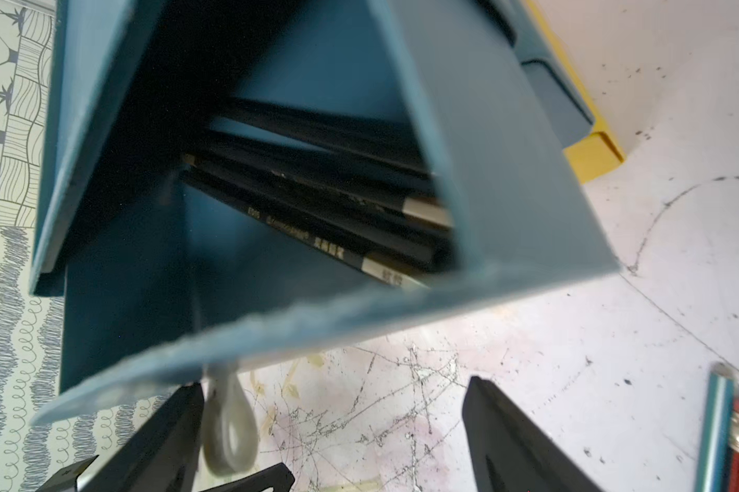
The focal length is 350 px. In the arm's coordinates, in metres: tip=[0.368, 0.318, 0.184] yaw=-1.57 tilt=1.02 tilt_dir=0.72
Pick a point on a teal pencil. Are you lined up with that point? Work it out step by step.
Teal pencil: at (708, 491)
Where the gripper would land, going straight down: (541, 343)
Gap right in the picture ≈ 0.059 m
Gap up in the picture ≈ -0.050 m
Picture right, in the arm's axes = (cos(yaw), sin(yaw)) = (cos(-1.57), sin(-1.57)) = (0.001, -1.000)
Picture up, in the arm's axes = (-sin(yaw), cos(yaw)) = (1.000, 0.001)
Move = gap right · picture right + gap up · picture up = 0.059 · (0.001, -1.000) + (-0.050) · (1.000, 0.001) = (-0.050, -0.059) m
New position = tip + move = (0.368, 0.318) + (-0.050, -0.059) = (0.318, 0.259) m
Distance to move = √((-0.050)² + (-0.059)²) = 0.077 m
Lined up (within 0.02 m)? 0.077 ≥ 0.02, so no
